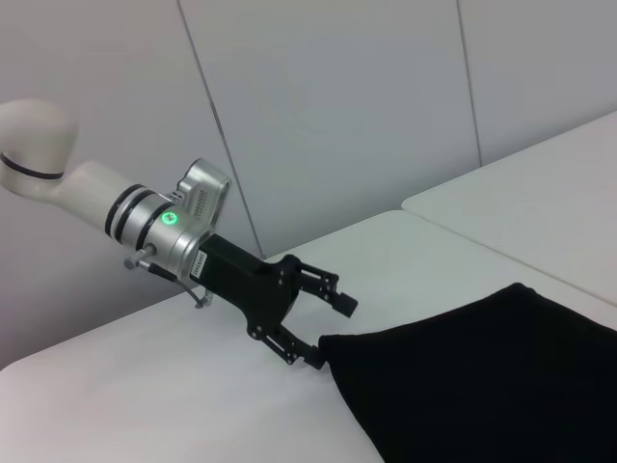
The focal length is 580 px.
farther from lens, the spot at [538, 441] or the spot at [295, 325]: The spot at [295, 325].
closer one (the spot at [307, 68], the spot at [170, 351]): The spot at [170, 351].
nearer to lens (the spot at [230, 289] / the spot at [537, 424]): The spot at [537, 424].
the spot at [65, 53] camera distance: 74 cm.
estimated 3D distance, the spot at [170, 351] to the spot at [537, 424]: 41 cm.
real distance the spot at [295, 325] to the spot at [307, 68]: 38 cm.
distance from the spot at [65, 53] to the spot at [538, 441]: 68 cm.
